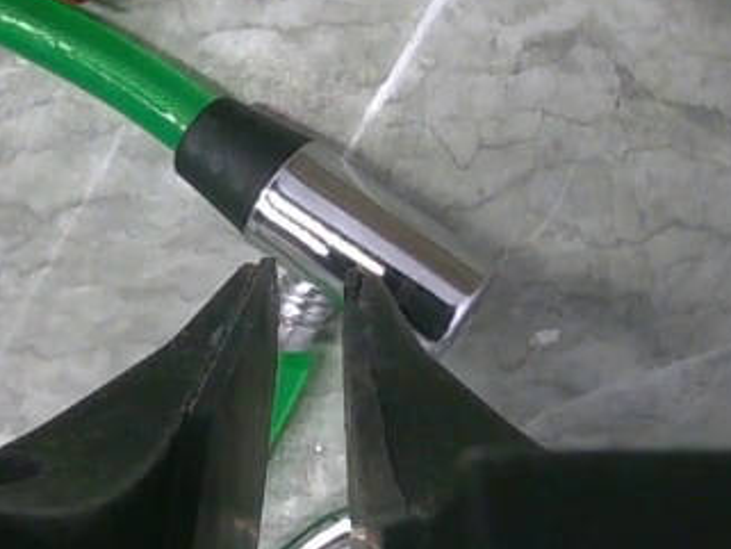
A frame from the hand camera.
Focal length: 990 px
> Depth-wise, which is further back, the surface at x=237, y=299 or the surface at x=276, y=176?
surface at x=276, y=176
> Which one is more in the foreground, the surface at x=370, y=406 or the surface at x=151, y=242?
surface at x=370, y=406
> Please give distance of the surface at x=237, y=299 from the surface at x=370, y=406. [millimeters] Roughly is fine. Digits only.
37
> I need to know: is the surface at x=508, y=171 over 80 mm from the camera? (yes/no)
Yes
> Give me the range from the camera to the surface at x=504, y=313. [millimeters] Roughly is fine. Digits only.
182
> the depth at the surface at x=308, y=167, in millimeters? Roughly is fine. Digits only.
169
